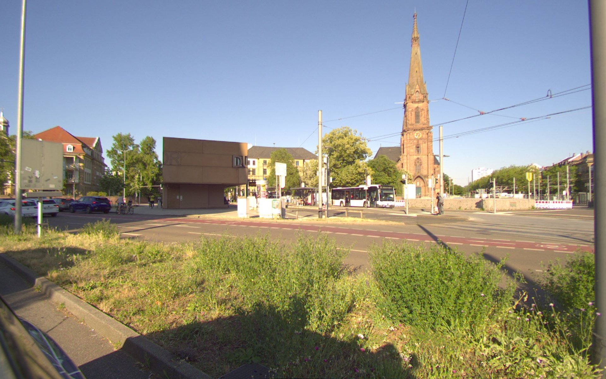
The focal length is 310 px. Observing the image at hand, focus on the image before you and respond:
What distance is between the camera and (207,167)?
3489 centimetres

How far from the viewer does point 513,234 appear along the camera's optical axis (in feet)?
42.7

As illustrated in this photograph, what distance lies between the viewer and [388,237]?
11875 millimetres

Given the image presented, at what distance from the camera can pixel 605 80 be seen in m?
2.42

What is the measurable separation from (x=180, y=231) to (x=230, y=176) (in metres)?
22.2

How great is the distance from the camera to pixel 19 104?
11926mm

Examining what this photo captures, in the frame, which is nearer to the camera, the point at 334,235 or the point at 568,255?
the point at 568,255

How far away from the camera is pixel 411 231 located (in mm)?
13935

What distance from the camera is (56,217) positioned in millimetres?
25539

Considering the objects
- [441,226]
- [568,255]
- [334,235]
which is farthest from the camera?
[441,226]

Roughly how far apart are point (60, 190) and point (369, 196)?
32.9 m

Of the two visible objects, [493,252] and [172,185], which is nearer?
[493,252]

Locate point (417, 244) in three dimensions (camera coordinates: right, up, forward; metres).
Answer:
(3.79, -1.74, 10.03)

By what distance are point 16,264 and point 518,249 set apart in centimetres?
1229

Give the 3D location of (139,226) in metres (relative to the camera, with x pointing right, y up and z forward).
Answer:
(-8.65, -2.01, 17.14)

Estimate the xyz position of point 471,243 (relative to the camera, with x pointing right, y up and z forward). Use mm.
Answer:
(5656, -1735, 10282)

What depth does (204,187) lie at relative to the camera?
1500 inches

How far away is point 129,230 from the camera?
50.5 ft

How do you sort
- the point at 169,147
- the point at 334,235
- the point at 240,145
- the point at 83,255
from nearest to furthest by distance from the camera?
the point at 83,255 → the point at 334,235 → the point at 169,147 → the point at 240,145

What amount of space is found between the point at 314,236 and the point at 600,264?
7.84m

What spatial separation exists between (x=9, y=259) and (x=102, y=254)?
5.67 ft

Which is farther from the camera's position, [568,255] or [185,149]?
[185,149]

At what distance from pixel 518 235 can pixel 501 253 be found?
5290 mm
